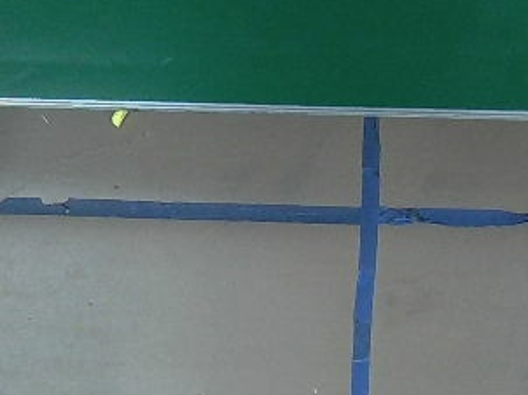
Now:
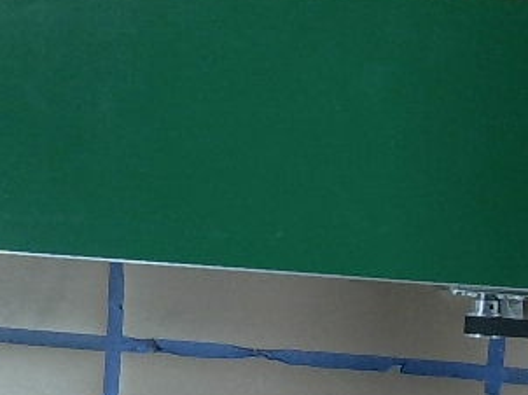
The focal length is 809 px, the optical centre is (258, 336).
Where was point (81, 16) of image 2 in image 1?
out of view
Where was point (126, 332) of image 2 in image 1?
[384, 202]
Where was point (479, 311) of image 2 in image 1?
out of view
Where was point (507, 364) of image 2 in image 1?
out of view
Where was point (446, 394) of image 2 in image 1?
out of view
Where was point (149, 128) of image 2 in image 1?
out of view
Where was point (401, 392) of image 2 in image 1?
out of view
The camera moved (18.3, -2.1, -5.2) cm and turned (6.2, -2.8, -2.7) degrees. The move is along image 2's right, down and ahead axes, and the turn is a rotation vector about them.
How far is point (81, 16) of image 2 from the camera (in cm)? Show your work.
In image 1: out of view, so can't triangulate
Estimated depth ≈ 44.0 cm
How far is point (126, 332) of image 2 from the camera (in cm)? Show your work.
In image 1: (384, 202)
Lens distortion: small
Corrected for the turn = (384, 202) rotated by (-6.2, 2.8, 2.7) degrees = (427, 297)
Shift in x = 427 − 126 = 301 px
Pixels from centre = 427 − 258 = 169 px
Depth = (focal length × move right − pixels from centre × move ahead) / shift = (809 × 18.3 − 169 × (-5.2)) / 301 = (14804.7 − (-878.8)) / 301 = 15683.5 / 301 = 52.1 cm
